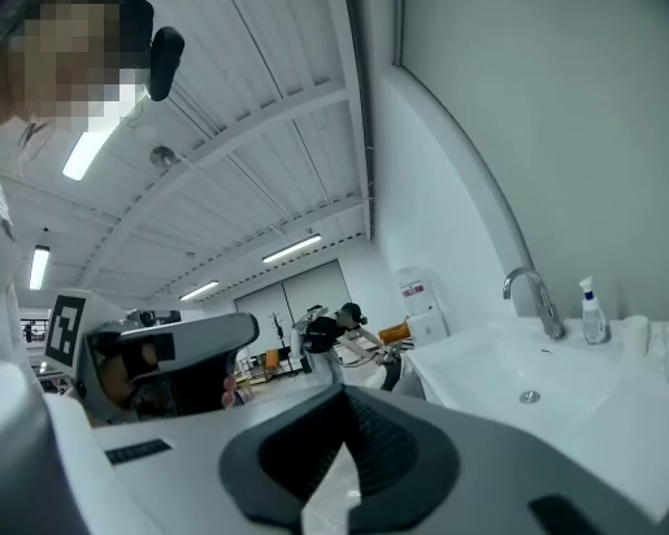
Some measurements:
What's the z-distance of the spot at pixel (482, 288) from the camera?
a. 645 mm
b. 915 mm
b

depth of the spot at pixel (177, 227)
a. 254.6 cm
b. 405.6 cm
a

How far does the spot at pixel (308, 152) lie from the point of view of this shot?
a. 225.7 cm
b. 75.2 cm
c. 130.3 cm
a

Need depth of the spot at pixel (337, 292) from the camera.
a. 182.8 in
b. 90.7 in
a

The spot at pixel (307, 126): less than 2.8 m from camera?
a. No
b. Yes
b

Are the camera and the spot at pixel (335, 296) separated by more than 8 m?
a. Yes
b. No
b

